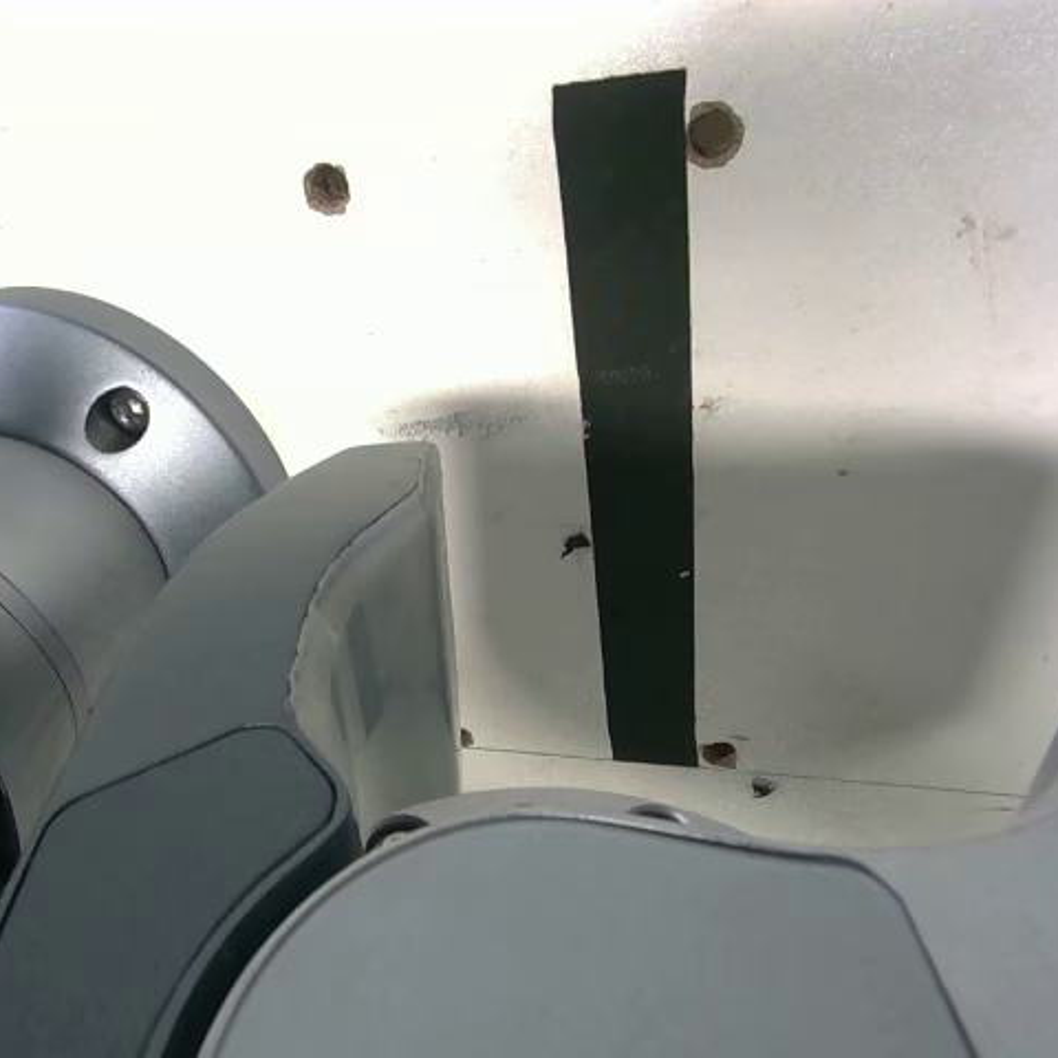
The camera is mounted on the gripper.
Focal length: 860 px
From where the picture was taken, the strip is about 16.0 centimeters away.
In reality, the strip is 1.9 centimeters wide.
